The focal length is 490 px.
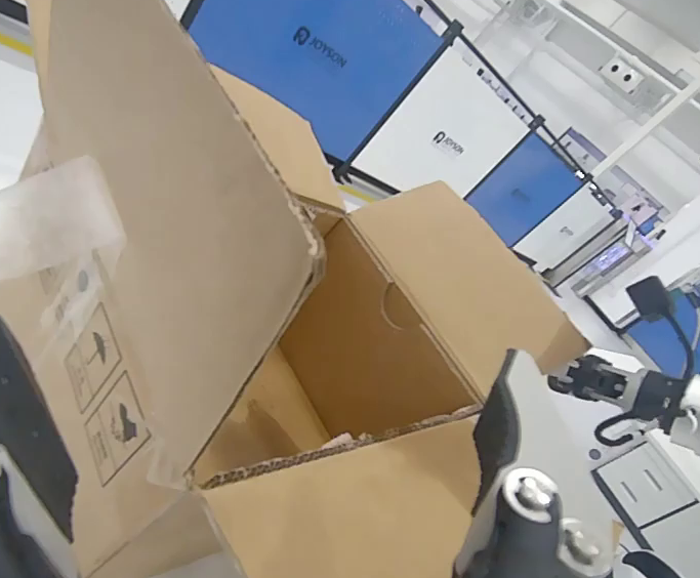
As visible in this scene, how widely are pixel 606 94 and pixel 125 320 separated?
6.99 meters

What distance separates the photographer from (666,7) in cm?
601.0

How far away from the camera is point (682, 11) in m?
5.94

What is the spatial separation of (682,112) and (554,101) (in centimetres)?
139.1

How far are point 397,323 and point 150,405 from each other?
31.3cm

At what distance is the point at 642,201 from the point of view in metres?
6.06

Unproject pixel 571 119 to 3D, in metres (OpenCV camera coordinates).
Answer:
(2.501, -1.936, 6.216)

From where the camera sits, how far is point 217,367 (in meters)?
0.14

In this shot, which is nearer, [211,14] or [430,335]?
[430,335]

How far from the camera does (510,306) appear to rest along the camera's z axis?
0.47 m

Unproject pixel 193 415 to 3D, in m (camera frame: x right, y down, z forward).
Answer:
(-0.050, 0.041, 0.150)

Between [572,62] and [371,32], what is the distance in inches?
170.85

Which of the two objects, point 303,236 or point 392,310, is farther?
point 392,310

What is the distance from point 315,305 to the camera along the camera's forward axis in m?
0.51

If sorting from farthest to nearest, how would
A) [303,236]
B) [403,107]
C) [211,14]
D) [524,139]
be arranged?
[524,139]
[403,107]
[211,14]
[303,236]

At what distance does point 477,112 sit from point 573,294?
330.0 cm

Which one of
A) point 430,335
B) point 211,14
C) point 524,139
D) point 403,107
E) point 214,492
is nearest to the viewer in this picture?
point 214,492

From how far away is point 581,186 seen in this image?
5127 mm

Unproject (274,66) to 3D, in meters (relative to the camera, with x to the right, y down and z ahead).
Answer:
(-0.407, -1.203, 2.689)

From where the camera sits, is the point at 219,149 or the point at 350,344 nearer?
the point at 219,149

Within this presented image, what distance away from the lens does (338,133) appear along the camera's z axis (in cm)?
326.7

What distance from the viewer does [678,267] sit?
5862mm

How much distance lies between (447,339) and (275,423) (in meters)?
0.17
